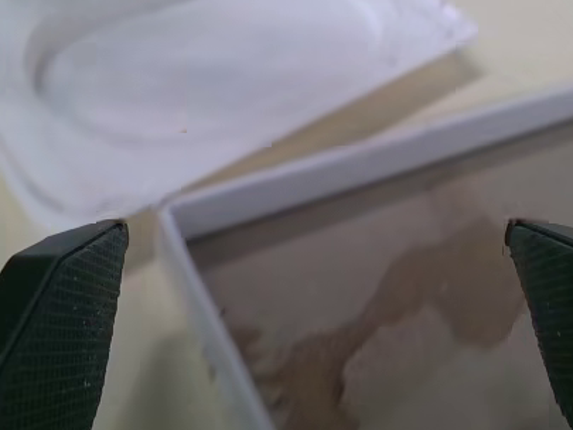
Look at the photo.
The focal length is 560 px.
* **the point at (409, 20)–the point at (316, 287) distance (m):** 0.131
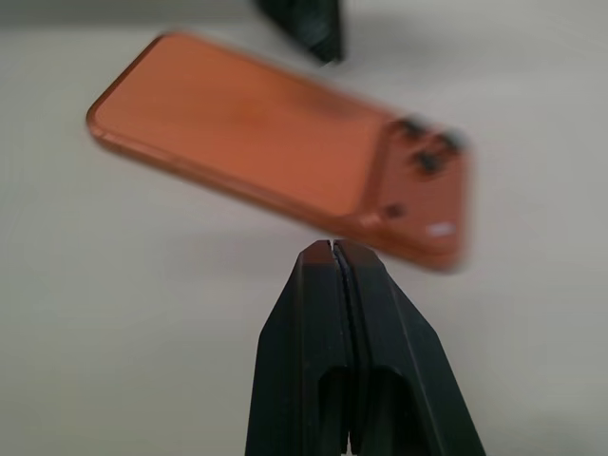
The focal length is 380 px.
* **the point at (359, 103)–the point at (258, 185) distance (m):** 0.075
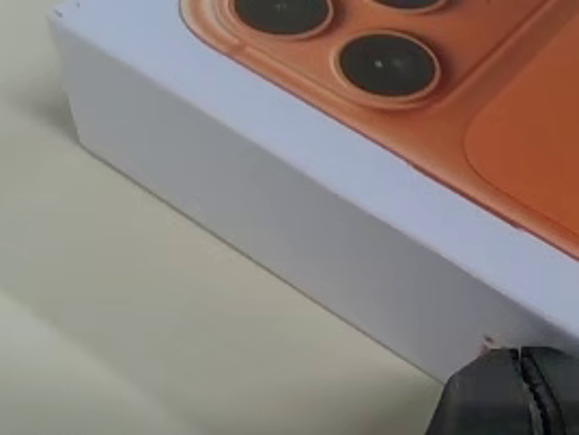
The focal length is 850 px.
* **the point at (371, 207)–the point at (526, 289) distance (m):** 0.020
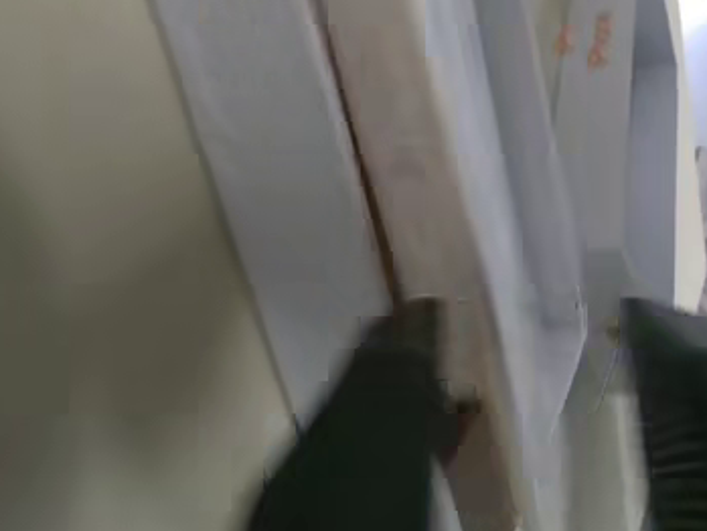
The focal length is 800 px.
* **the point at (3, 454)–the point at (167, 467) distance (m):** 0.022
